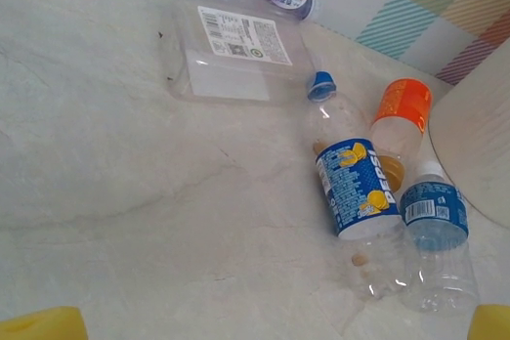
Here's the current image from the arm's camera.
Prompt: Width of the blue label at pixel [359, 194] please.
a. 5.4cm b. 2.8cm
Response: a.

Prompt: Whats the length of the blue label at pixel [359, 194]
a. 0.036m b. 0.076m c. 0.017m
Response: b.

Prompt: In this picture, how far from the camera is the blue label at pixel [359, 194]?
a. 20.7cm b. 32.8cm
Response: b.

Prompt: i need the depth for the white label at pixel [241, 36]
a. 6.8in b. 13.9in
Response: b.

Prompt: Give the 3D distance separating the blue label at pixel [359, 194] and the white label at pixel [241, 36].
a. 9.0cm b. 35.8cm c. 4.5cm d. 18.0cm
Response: d.

